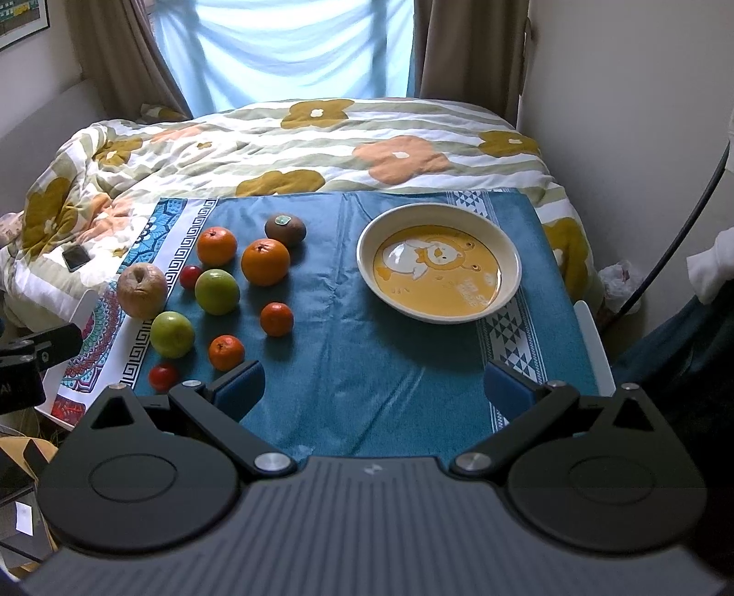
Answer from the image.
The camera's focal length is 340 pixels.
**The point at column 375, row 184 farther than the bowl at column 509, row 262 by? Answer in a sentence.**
The additional distance from the camera to the point at column 375, row 184, beyond the bowl at column 509, row 262, is 500 mm.

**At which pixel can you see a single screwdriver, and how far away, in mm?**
I don't see a single screwdriver.

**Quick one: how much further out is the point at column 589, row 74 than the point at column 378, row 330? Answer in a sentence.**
How much farther the point at column 589, row 74 is than the point at column 378, row 330 from the camera: 434 mm.

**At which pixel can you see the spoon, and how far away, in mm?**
There isn't a spoon in this view.

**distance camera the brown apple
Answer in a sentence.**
The distance between the lens and the brown apple is 343 mm.

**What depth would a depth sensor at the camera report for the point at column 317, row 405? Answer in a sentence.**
The distance from the camera to the point at column 317, row 405 is 313 mm.

